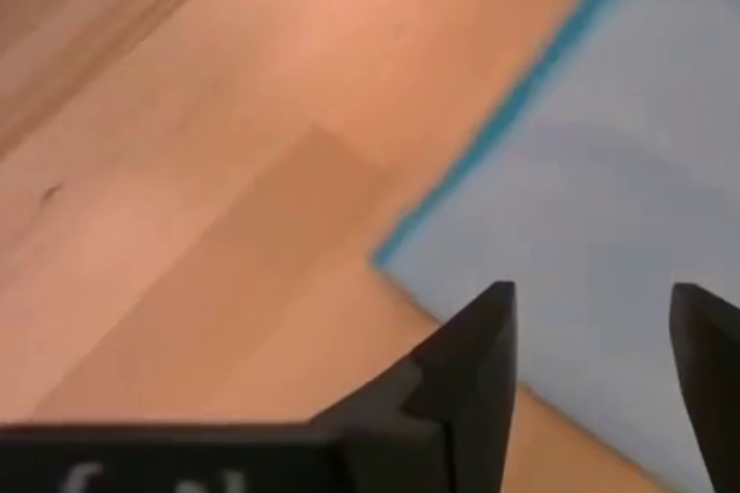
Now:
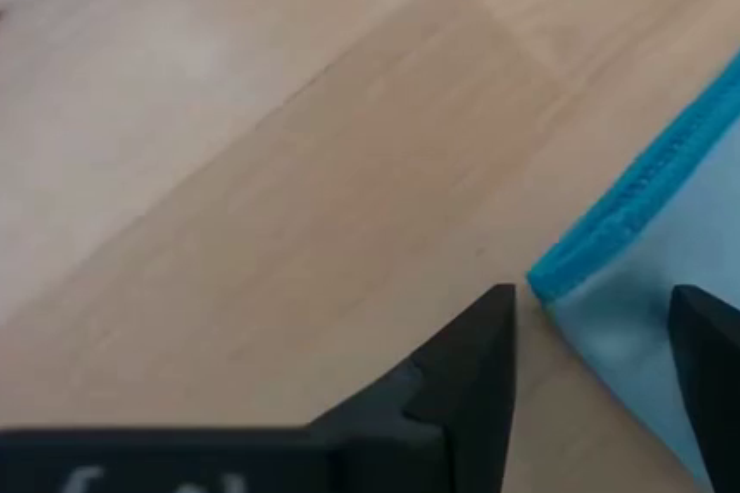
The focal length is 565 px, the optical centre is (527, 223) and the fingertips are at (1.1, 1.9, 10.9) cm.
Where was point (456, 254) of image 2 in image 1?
[323, 270]
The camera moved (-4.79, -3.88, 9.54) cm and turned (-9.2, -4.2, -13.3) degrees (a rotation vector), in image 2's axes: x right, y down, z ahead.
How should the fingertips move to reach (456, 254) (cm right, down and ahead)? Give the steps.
Same point in image 1: (323, 270)
Lens distortion: small
Without the rotation = (323, 270) rotated by (9.2, 4.2, 13.3) degrees = (373, 137)
Disparity in y = 137 - 254 = -117 px
Pixels from centre = 137 - 223 = -86 px
Depth = (focal length × move down - pixels from centre × move ahead) / disparity = (565 × (-3.88) - (-86) × 9.54) / (-117) = (-2192.2 - (-820.44)) / (-117) = -1371.76 / (-117) = 11.7 cm
Right of the camera = (x - centre x) × depth / focal length = (456 - 527) × 11.7 / 565 = -1.5 cm
Down from the camera = (y - centre y) × depth / focal length = (254 - 223) × 11.7 / 565 = 0.6 cm
Offset = (right, down, depth) - fingertips = (-1.5, 0.6, 11.7) - (1.1, 1.9, 10.9) = (-2.6, -1.3, 0.8) cm
Would closing now pinch that exact spot? maybe
